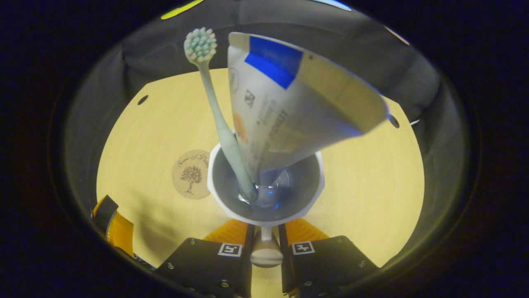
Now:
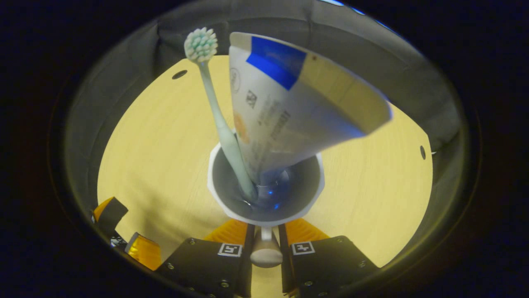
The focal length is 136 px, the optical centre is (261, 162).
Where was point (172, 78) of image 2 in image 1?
[138, 103]
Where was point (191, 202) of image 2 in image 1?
[150, 193]
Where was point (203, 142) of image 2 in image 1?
[155, 149]
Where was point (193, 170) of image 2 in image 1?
[150, 170]
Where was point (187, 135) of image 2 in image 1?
[146, 147]
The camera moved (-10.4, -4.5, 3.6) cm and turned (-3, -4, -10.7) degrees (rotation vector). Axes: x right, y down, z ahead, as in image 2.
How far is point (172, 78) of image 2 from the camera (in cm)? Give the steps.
In image 1: (138, 103)
Lens distortion: too large to triangulate
Depth ≈ 26.3 cm
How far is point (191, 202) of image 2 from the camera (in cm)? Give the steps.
In image 1: (150, 193)
Lens distortion: too large to triangulate
Depth ≈ 16.3 cm
